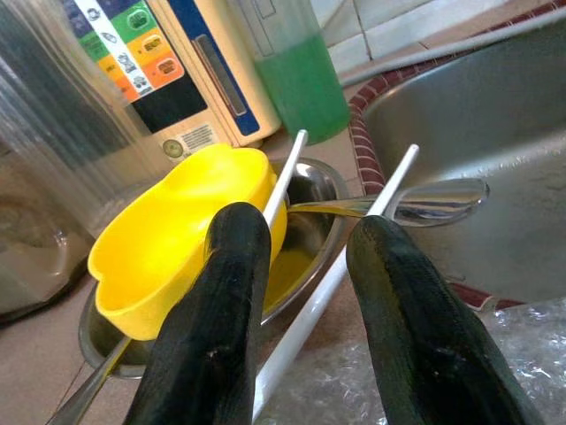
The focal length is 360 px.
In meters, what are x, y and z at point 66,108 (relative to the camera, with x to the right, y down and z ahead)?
(-0.161, -0.076, 0.262)

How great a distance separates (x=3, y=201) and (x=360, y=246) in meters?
0.27

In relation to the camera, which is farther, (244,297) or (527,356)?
(527,356)

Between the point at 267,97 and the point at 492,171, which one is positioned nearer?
the point at 267,97

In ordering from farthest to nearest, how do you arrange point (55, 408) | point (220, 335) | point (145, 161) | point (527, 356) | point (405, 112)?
point (405, 112)
point (145, 161)
point (55, 408)
point (527, 356)
point (220, 335)

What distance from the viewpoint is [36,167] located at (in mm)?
267

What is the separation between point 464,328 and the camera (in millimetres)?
62

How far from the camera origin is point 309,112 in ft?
0.99

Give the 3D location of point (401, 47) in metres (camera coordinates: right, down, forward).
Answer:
(0.143, -0.199, 0.432)

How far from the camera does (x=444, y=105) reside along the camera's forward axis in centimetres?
38.3

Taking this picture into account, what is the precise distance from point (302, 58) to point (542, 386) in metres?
0.26

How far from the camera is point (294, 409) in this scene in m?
0.12

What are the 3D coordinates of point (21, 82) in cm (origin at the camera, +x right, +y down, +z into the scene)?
(-18.0, -8.8, 24.3)

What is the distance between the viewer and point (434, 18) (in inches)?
16.24

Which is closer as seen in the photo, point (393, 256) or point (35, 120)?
point (393, 256)

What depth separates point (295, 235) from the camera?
21.0cm

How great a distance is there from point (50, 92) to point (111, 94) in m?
0.05

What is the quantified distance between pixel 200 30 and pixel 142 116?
0.09 metres

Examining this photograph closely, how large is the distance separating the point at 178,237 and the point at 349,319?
117 mm

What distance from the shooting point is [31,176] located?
10.68 inches

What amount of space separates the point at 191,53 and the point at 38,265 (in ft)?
0.67

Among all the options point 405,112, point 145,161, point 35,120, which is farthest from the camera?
point 405,112

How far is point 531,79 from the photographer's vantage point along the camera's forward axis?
0.36 meters
